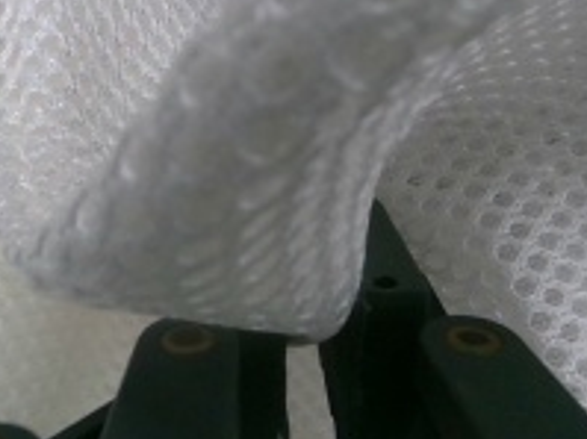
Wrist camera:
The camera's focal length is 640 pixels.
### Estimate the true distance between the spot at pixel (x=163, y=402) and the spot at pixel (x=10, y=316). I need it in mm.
71

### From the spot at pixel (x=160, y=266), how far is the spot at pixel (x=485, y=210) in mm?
72

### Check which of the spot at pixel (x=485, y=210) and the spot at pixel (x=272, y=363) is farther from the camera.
spot at pixel (x=485, y=210)

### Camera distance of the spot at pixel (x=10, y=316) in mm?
123

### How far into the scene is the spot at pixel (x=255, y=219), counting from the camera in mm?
66

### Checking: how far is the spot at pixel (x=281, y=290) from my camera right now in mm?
75

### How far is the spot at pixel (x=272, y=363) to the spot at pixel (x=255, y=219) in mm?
23

